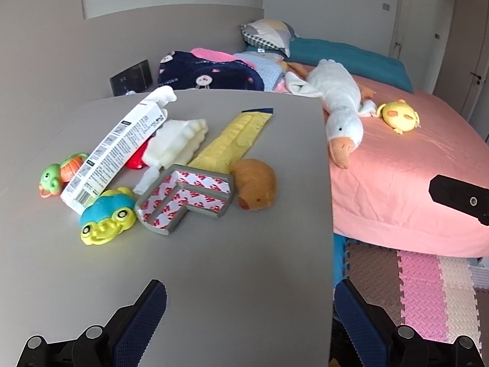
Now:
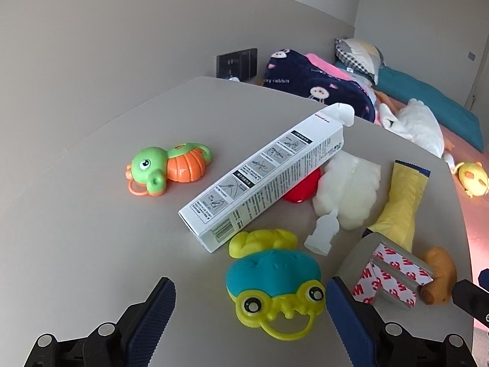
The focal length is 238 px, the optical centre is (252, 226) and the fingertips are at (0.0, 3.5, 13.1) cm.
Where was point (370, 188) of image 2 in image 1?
[182, 138]
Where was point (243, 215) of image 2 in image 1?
[94, 185]
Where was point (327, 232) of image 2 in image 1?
[147, 178]
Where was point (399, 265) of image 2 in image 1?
[201, 183]
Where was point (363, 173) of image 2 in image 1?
[180, 130]
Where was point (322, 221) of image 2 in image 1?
[146, 173]
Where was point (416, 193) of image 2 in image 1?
[245, 128]
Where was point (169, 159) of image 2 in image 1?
[61, 168]
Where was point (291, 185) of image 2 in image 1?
[126, 157]
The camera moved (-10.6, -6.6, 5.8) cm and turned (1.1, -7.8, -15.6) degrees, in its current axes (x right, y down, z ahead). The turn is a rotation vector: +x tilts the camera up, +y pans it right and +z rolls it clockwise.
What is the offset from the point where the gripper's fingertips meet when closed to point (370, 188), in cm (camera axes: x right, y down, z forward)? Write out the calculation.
Match in image 1: (182, 138)
Lens distortion: too large to triangulate
Depth ≈ 16.9 cm
Right of the camera ≈ 9.3 cm
Down from the camera ≈ -2.9 cm
Offset = (right, down, depth) − fingertips = (9.3, -2.9, 16.9) − (0.0, 3.5, 13.1) = (9.3, -6.4, 3.8) cm
Between the fingers? no
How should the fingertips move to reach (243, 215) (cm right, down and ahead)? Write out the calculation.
Match in image 1: (94, 185)
Lens distortion: too large to triangulate
Depth ≈ 15.6 cm
Right of the camera = (x − centre x) × depth / focal length = (243 − 252) × 15.6 / 238 = -0.6 cm
Down from the camera = (y − centre y) × depth / focal length = (215 − 226) × 15.6 / 238 = -0.7 cm
Offset = (right, down, depth) − fingertips = (-0.6, -0.7, 15.6) − (0.0, 3.5, 13.1) = (-0.6, -4.2, 2.5) cm
Between the fingers? no
